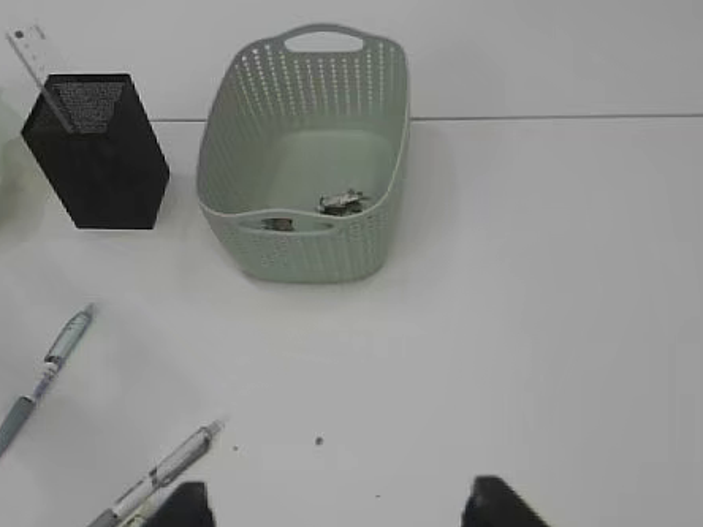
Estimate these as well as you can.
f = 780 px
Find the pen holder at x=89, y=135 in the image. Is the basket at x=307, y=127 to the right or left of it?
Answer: right
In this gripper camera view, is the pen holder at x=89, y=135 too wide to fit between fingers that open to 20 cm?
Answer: no
